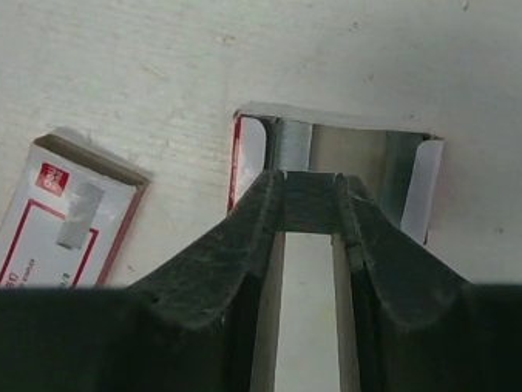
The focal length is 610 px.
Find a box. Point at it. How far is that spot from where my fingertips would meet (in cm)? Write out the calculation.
Where the fingertips would meet: pixel (309, 185), depth ≈ 14.9 cm
Box: pixel (68, 218), depth ≈ 20.8 cm
Forward = object depth - fingertip depth = 20.8 - 14.9 = 5.9 cm
Right of the fingertips ≈ -8.4 cm
Down from the fingertips ≈ 1.9 cm
Distance = √(forward² + right² + down²) = √(5.9² + (-8.4)² + 1.9²) = 10.4 cm
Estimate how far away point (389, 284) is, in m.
0.079
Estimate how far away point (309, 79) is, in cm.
20.9
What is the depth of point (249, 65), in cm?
20.9
